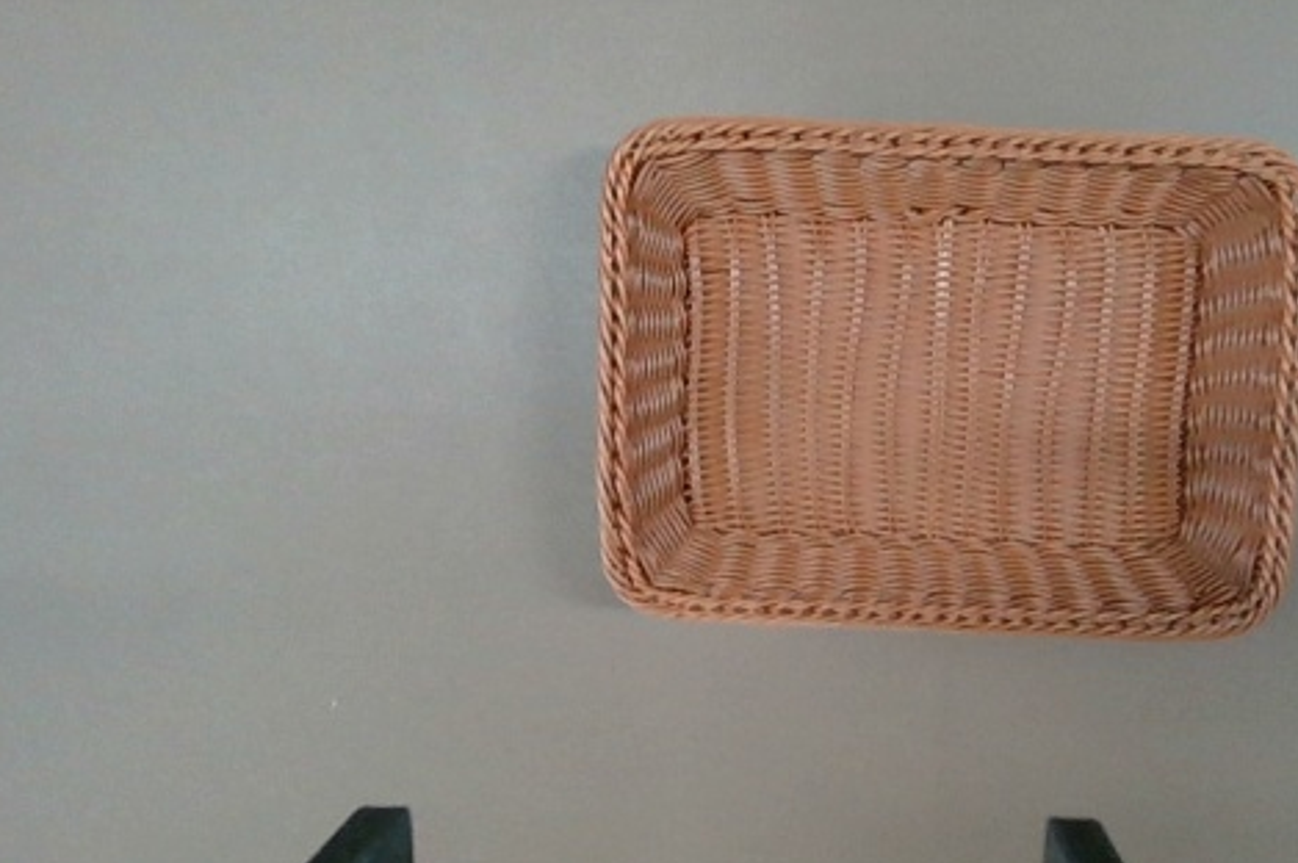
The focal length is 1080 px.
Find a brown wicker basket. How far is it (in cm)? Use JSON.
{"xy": [958, 377], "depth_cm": 58.2}
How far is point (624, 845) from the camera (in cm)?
61.9
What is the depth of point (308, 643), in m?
0.606
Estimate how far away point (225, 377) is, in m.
0.589
